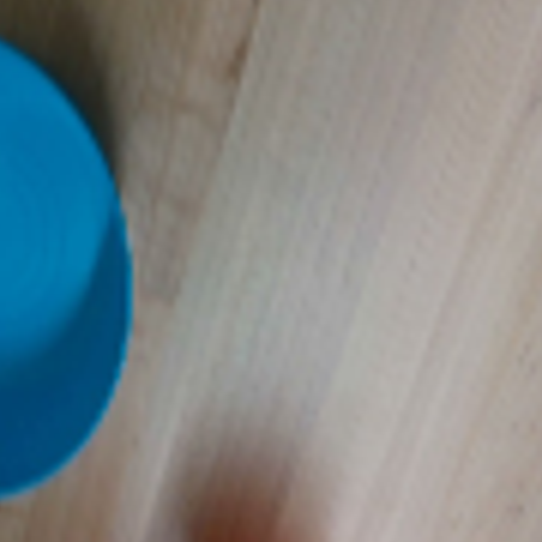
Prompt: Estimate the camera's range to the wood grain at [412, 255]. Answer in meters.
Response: The wood grain at [412, 255] lies at roughly 0.30 m from the camera.

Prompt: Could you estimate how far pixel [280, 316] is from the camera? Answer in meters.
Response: Pixel [280, 316] is at a depth of 0.30 m.

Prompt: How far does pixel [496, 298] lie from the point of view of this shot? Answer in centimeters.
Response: Measured from the camera, pixel [496, 298] is 30 cm away.

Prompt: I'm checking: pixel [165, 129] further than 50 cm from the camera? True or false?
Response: false

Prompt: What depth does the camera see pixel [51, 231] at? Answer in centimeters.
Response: The depth of pixel [51, 231] is 30 cm.

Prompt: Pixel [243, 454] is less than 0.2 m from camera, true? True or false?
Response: false

